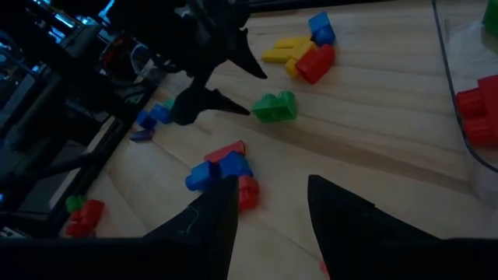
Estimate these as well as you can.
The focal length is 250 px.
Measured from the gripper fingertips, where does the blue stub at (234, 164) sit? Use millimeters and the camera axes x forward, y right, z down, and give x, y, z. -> 266, -35, 15
